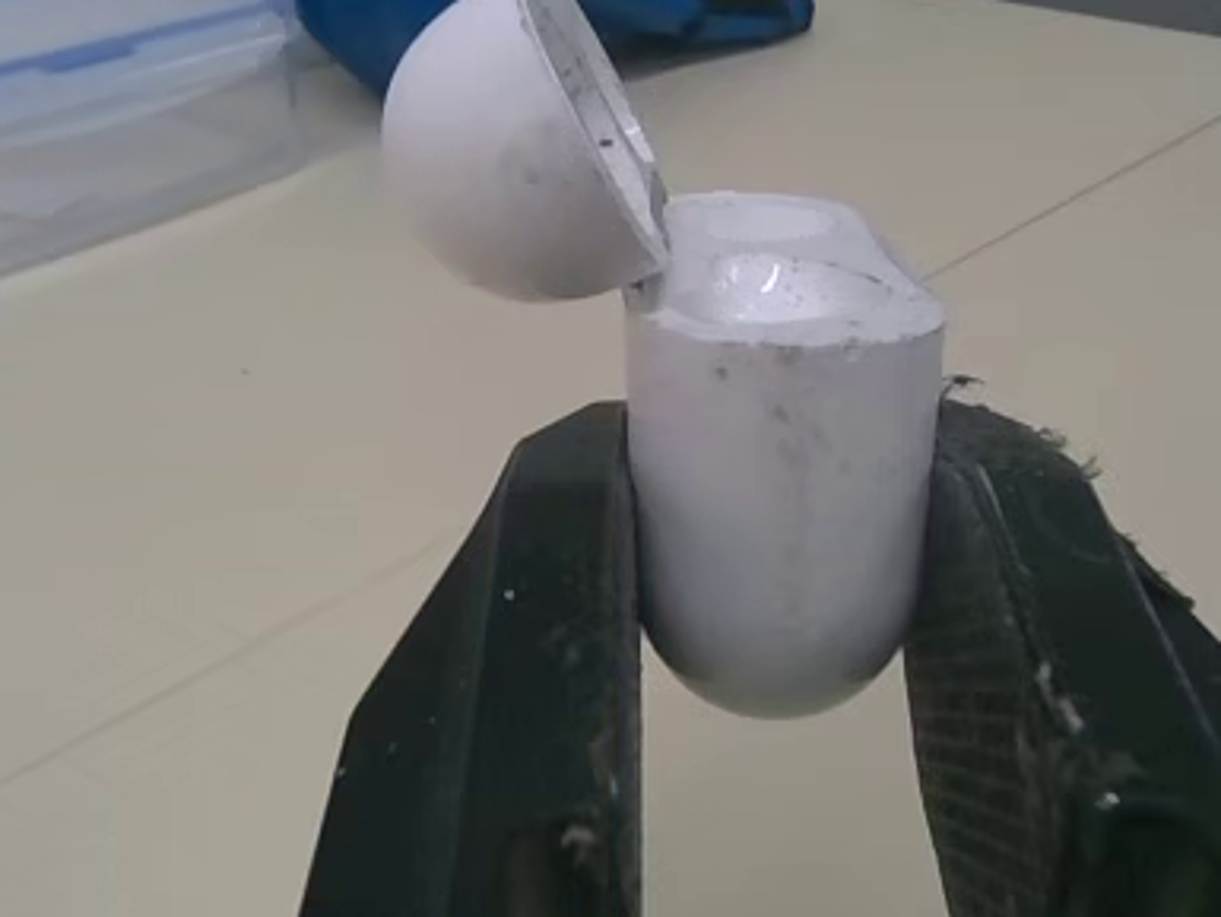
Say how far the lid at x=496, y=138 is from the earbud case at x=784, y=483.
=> Just about 26 mm.
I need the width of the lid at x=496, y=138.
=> Best guess: 15 mm.
